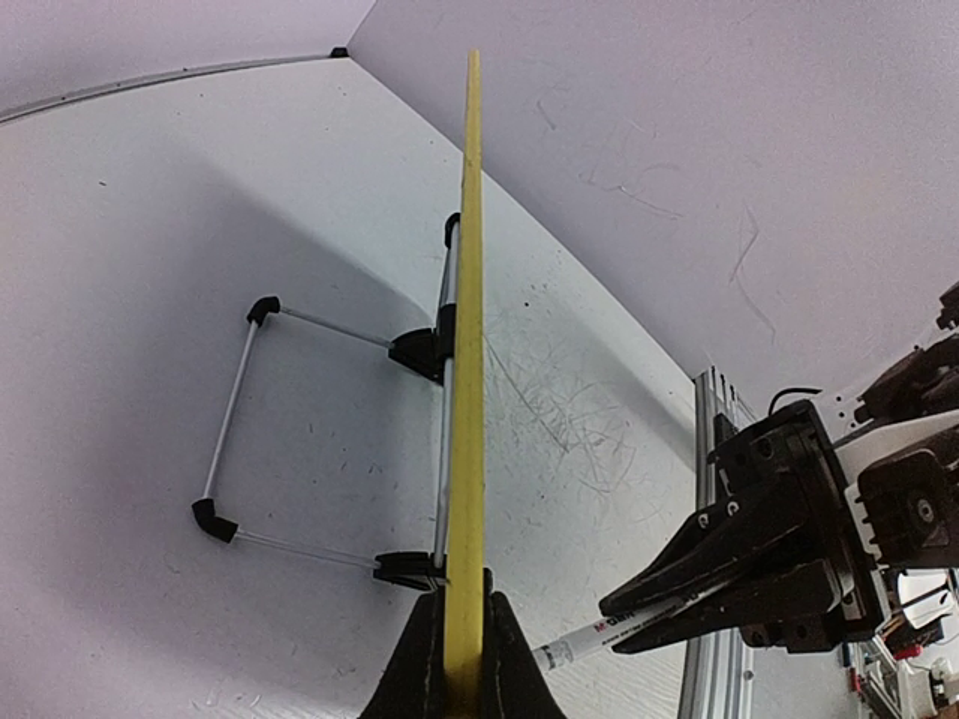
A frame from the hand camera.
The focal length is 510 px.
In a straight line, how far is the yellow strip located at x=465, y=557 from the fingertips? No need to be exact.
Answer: 0.02 metres.
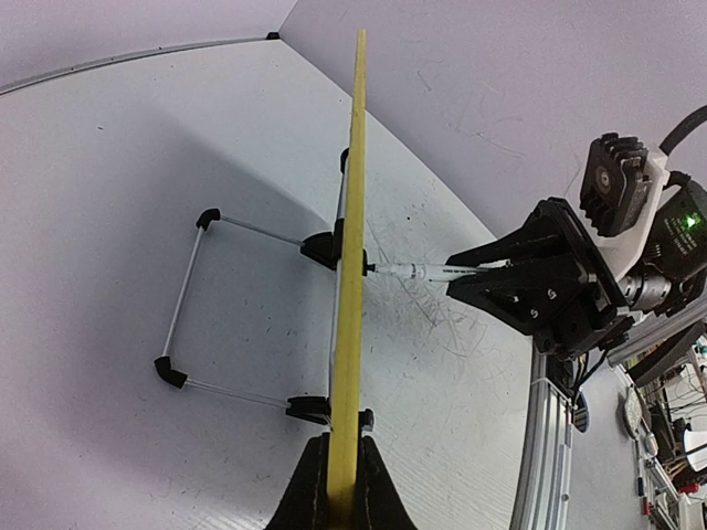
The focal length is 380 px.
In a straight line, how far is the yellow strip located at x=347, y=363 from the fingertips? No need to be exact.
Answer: 0.03 metres.
